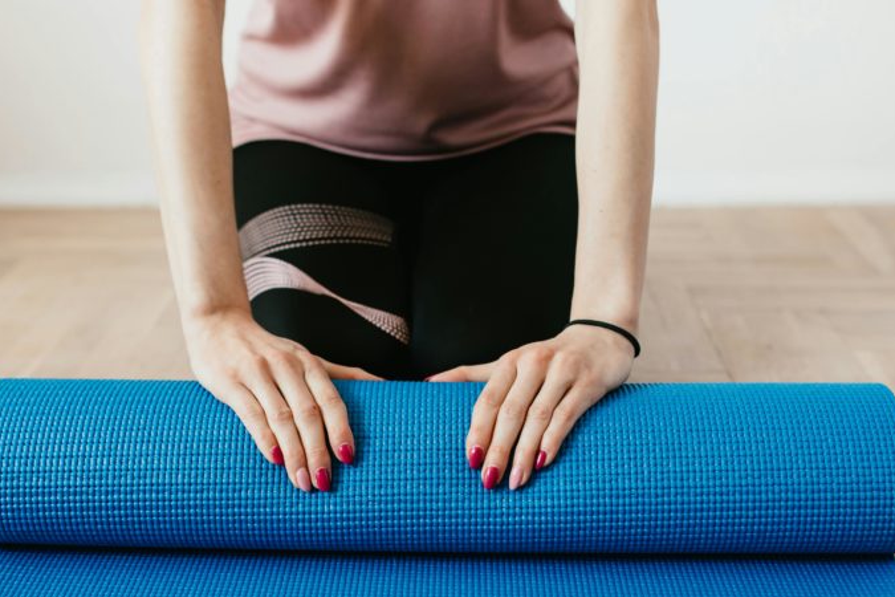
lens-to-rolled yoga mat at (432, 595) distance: 1.16m
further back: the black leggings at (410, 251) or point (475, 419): The black leggings at (410, 251)
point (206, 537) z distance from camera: 1.19m
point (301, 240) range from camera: 1.40m
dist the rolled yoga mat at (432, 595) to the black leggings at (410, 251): 0.38m
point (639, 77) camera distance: 1.28m
